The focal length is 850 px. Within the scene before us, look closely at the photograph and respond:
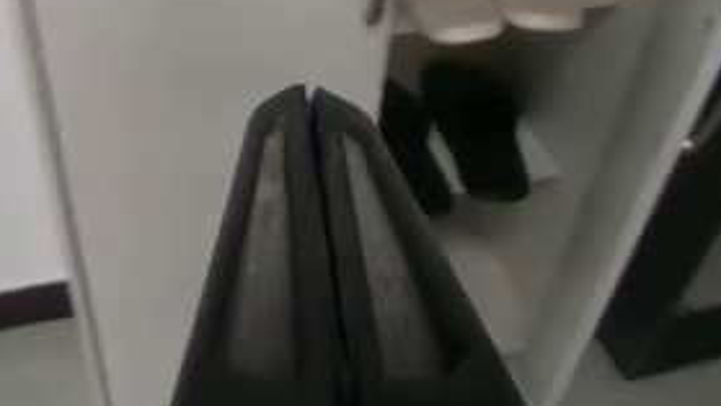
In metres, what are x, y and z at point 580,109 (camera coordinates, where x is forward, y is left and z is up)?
(0.807, -0.197, 0.087)

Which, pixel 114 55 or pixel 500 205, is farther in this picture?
pixel 500 205

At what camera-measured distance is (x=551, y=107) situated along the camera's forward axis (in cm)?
85.5

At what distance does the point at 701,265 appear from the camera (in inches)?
36.55

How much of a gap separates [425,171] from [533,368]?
0.280 m

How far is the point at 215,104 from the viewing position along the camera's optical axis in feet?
1.849

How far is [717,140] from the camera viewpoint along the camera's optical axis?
86.2 cm

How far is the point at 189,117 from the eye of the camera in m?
0.562

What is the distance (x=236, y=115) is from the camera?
576mm

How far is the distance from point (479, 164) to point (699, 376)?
0.492 m

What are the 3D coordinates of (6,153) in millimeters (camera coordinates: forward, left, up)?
(851, 374, 51)

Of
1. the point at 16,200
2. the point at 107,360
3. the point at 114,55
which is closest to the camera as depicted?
the point at 114,55

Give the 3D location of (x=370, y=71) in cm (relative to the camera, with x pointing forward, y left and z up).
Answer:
(59.3, -0.5, 9.2)

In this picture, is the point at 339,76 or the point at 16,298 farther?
the point at 16,298

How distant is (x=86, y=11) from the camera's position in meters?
0.474

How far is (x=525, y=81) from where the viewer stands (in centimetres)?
89.4

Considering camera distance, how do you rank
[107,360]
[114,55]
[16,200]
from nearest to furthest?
[114,55] → [107,360] → [16,200]

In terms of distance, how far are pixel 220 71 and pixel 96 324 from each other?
0.840 ft

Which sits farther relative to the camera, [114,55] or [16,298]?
[16,298]

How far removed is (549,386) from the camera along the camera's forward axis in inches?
37.25

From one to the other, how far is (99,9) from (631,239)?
1.731 ft

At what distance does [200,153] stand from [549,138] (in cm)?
41.0

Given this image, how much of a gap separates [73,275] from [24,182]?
0.322m
